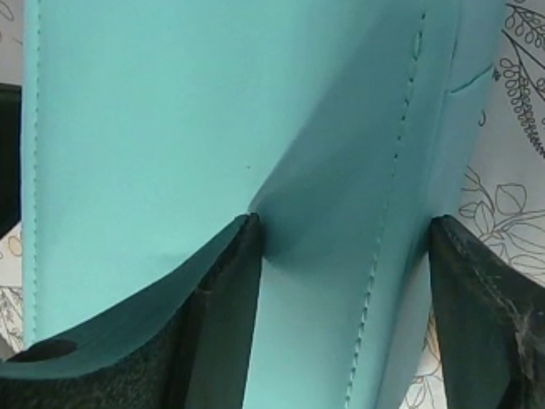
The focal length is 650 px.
Q: the depth at pixel (358, 7)?
1: 12.1 centimeters
2: 19.2 centimeters
3: 7.7 centimeters
A: 1
Q: Is it pixel (183, 7) or pixel (168, 301) that's closer to the camera?
1: pixel (183, 7)
2: pixel (168, 301)
A: 2
Q: Depth ordering question: pixel (442, 256) in front of pixel (65, 281) relative to the camera?
1: No
2: Yes
A: 2
Q: For this image, determine the depth of pixel (228, 45).
1: 27.7 centimeters
2: 13.8 centimeters
A: 2
Q: What's the distance to pixel (123, 261) from the camera position?
1: 40.2 centimeters
2: 26.3 centimeters
3: 61.3 centimeters
4: 17.3 centimeters
A: 4
Q: How far would I have to move to get from pixel (168, 301) to pixel (183, 7) in a straight line?
1: 13.7 centimeters
2: 3.7 centimeters
3: 26.3 centimeters
4: 7.1 centimeters
A: 4
